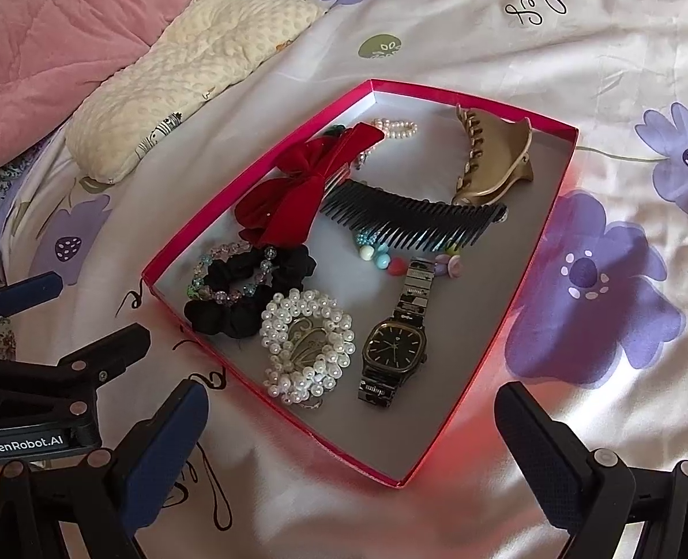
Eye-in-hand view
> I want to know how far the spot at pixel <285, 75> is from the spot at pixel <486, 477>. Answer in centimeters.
45.8 centimeters
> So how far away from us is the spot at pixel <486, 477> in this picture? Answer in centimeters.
13.2 centimeters
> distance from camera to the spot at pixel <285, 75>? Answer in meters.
0.395 meters
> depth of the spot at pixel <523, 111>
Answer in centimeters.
24.9 centimeters
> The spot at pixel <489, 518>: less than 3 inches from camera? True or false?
false
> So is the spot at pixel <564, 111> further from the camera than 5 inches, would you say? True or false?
true
